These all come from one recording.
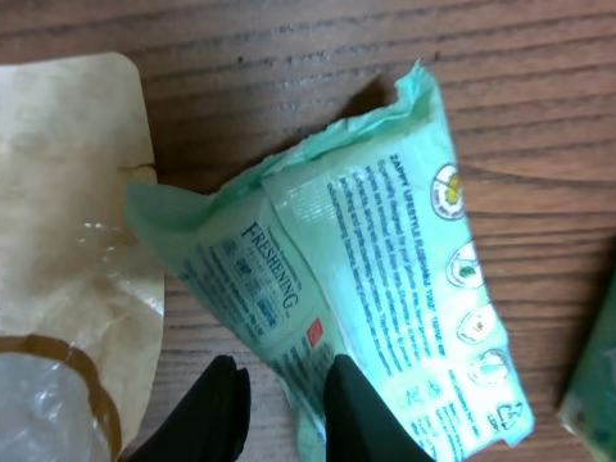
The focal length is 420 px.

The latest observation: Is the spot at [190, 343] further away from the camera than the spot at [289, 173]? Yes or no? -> yes
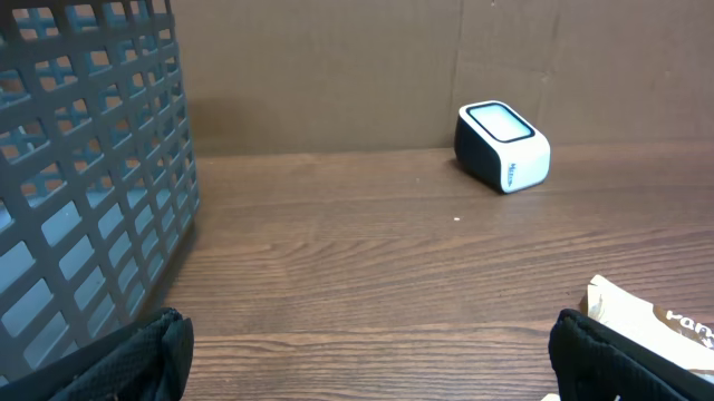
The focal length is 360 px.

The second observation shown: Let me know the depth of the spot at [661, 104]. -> It's 0.587 m away.
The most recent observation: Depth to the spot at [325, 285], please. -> 0.347 m, roughly.
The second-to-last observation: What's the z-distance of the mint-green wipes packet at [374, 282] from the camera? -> Roughly 0.112 m from the viewpoint.
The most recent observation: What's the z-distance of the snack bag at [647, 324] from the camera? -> Close to 0.256 m.
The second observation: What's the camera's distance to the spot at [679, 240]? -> Roughly 0.385 m from the viewpoint.
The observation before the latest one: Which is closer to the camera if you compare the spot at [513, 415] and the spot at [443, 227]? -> Going with the spot at [443, 227].
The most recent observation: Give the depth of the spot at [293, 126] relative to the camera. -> Approximately 0.606 m.
